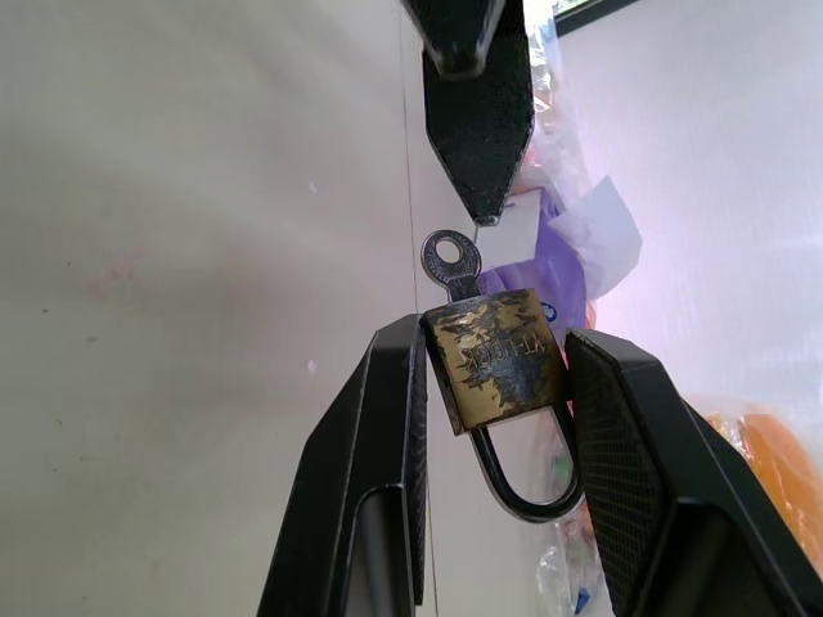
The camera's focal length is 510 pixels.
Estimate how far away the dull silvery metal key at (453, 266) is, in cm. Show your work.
True size ≈ 1.3 cm
Opposite edges: (422, 266), (481, 266)
Apparent size = 481 - 422 = 59 px
Depth = focal length × true size / apparent size = 510 × 1.3 / 59 = 11.2 cm
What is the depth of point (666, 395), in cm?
7.0
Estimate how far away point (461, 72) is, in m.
0.079
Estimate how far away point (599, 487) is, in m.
0.078
